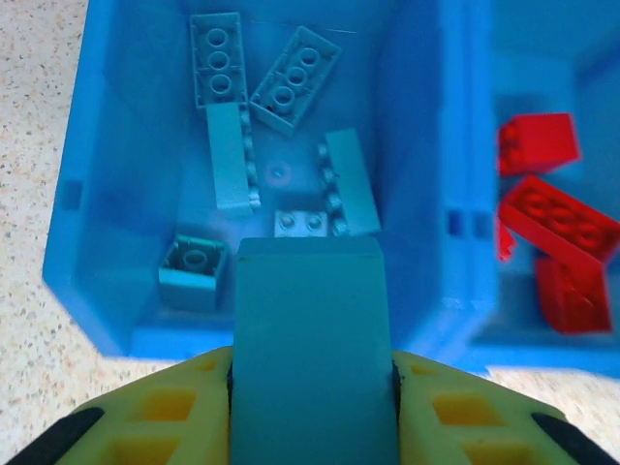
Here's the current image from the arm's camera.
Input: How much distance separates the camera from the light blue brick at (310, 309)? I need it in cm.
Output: 7.6 cm
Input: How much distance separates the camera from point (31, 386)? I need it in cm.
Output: 22.4 cm
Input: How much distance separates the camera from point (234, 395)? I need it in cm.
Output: 6.9 cm
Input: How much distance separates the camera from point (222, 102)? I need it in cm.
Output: 23.5 cm
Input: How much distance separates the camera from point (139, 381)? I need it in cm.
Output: 7.2 cm
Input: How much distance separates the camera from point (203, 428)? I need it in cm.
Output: 5.7 cm
